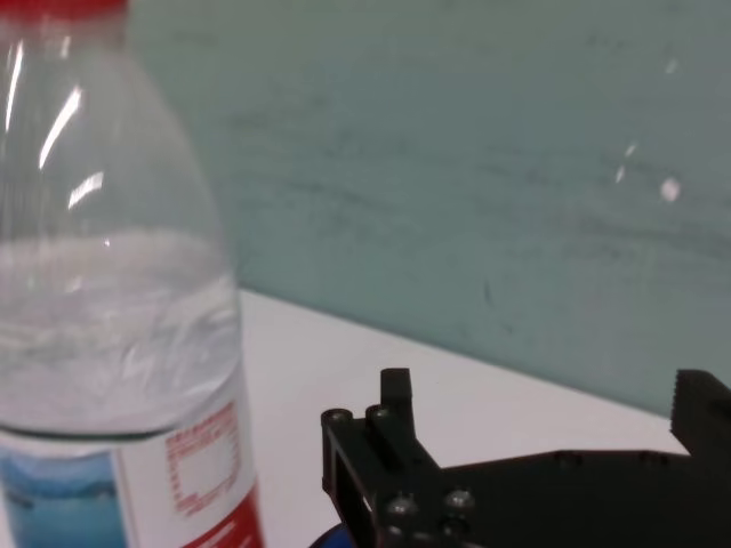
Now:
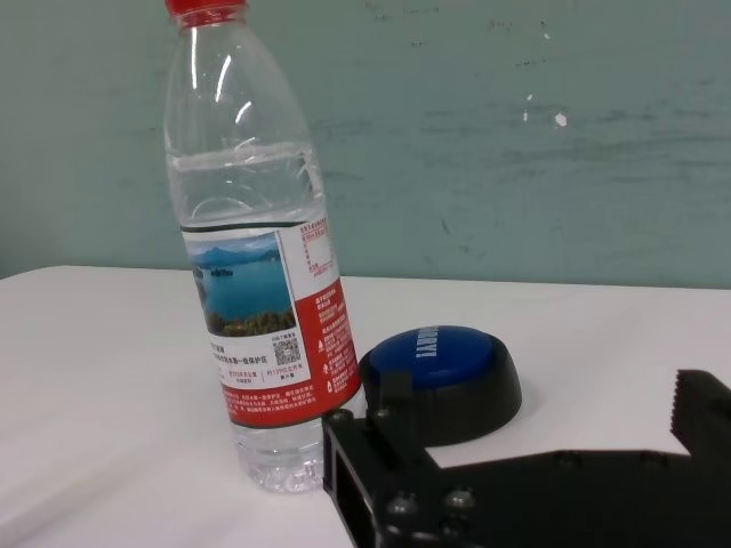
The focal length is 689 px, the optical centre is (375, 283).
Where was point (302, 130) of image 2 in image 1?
[209, 236]
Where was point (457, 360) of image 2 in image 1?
out of view
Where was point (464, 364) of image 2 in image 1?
out of view
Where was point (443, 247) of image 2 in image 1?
[481, 319]
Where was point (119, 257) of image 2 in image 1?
hidden
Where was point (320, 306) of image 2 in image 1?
out of view
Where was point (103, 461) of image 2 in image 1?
out of view
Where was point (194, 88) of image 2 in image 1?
[3, 146]
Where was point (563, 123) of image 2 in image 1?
[672, 195]
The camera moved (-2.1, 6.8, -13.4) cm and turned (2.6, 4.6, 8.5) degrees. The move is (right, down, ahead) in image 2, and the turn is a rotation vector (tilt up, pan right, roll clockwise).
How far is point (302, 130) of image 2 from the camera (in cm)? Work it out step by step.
Match in image 1: (209, 236)
Lens distortion: small
Without the rotation = (209, 236) rotated by (-2.6, -4.6, -8.5) degrees = (147, 296)
Parallax in y = 296 - 130 = 166 px
Pixels from centre = 296 - 283 = 13 px
Depth = (focal length * move down - pixels from centre * move ahead) / parallax = (689 * 6.8 - 13 * (-13.4)) / 166 = (4685.2 - (-174.2)) / 166 = 4859.4 / 166 = 29.3 cm
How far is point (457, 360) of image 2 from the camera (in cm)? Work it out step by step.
Match in image 1: out of view, so can't triangulate
Estimated depth: about 33.9 cm
